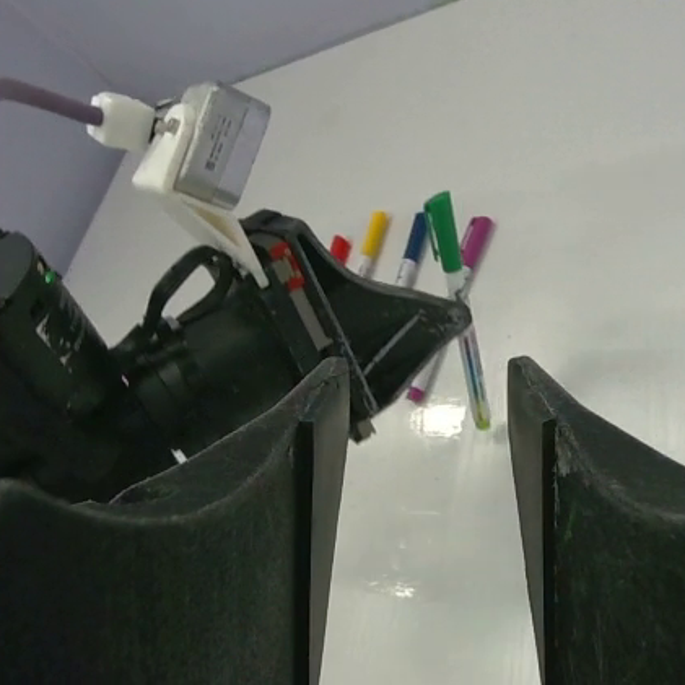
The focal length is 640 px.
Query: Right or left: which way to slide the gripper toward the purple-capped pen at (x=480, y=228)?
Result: Right
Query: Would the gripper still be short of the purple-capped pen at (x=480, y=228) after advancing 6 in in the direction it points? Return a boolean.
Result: True
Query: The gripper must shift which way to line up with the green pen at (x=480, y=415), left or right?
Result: Right
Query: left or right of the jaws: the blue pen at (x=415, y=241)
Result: Left
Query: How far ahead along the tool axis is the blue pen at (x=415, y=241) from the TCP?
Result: 10.2 in
